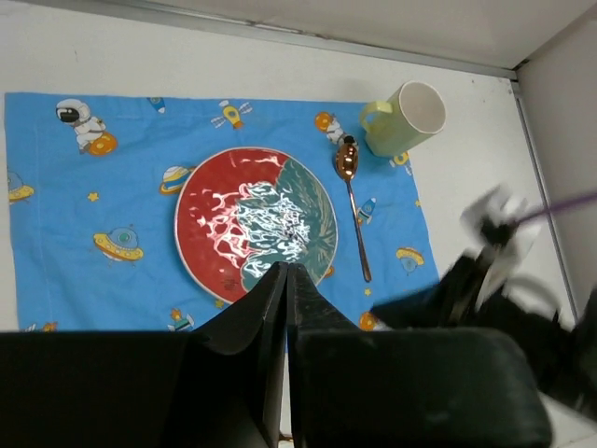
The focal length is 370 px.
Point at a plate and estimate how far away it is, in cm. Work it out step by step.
Location: (254, 210)
Opposite edges: (176, 238), (330, 202)
Size in the image = √((330 − 176)² + (238 − 202)²) = 158 px
Physical size ≈ 21.3 cm
Distance from the camera = focal length × physical size ÷ size in the image = 370 × 21.3 ÷ 158 = 49.9 cm
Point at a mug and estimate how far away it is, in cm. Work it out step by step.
Location: (405, 120)
Opposite edges: (366, 139), (440, 98)
Size in the image = √((440 − 366)² + (139 − 98)²) = 85 px
Physical size ≈ 12.1 cm
Distance from the camera = focal length × physical size ÷ size in the image = 370 × 12.1 ÷ 85 = 52.7 cm
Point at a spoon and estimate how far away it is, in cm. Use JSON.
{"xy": [347, 156], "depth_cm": 55.6}
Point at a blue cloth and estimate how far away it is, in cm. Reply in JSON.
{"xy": [73, 195], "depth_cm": 41.9}
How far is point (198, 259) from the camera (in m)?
0.439
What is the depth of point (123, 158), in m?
0.449
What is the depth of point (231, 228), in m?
0.468
